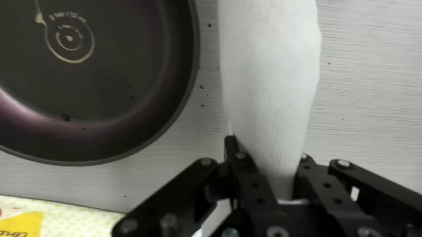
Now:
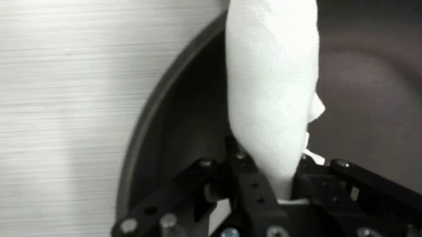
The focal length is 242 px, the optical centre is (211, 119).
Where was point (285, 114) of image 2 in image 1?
moved
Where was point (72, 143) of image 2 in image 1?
out of view
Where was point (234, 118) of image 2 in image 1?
moved
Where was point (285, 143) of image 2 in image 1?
moved
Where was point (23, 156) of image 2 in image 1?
out of view
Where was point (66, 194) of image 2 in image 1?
out of view
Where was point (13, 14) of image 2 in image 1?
out of view
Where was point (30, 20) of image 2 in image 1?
out of view
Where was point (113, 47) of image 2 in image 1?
out of view
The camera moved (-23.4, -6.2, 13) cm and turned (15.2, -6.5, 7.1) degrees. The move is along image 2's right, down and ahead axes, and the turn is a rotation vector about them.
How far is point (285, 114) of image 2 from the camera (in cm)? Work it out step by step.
Same point in image 1: it moved, so can't triangulate
Depth by eye ≈ 11.9 cm
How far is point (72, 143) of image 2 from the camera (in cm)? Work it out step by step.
Same point in image 1: out of view, so can't triangulate
Depth by eye ≈ 19.6 cm
